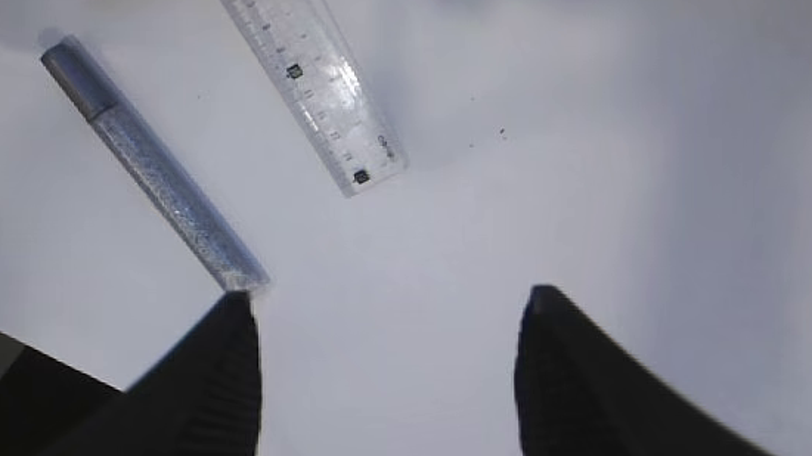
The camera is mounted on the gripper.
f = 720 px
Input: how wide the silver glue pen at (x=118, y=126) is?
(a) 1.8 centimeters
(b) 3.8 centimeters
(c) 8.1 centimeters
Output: a
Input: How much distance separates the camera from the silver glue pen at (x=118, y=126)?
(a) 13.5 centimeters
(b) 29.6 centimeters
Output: b
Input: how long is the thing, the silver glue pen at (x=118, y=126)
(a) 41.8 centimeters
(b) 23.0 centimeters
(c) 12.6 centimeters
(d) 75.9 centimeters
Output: c
